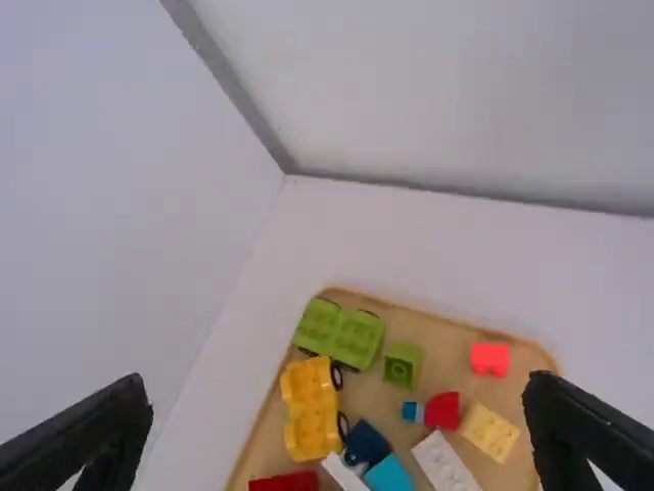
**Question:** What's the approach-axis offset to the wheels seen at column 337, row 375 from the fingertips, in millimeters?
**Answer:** 246 mm

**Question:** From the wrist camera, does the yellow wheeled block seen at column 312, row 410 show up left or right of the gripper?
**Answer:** Left

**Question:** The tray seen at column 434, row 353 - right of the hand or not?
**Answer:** Yep

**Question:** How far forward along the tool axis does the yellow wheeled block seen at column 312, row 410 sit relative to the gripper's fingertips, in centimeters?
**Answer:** 21.6 cm

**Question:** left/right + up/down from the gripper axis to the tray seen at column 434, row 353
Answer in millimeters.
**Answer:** Right: 100 mm, then down: 200 mm

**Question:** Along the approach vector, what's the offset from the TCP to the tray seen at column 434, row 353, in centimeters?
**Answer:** 24.7 cm

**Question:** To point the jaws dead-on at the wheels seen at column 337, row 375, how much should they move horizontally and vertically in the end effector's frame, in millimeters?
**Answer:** Right: 1 mm, then down: 229 mm

